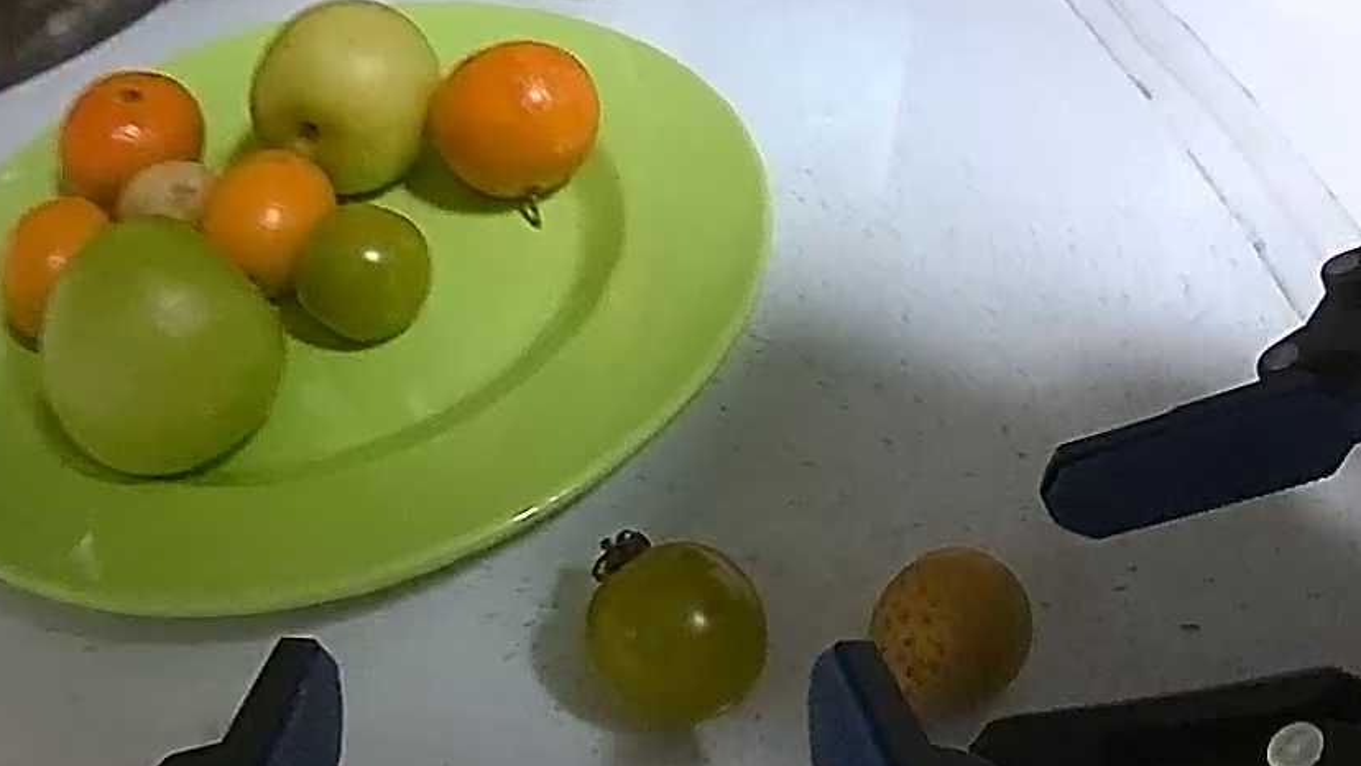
**Question:** Is the green tomato at (360, 275) skinnier than 1 cm? Yes or no?
**Answer:** No

**Question:** How do I get the green tomato at (360, 275) to the location of the green apple at (342, 83)? Answer in camera directions: left/right, up/down, forward/back. Report lengths in centimetres. Round it. Count left and up and forward as positive.
**Answer:** [1, 5, 2]

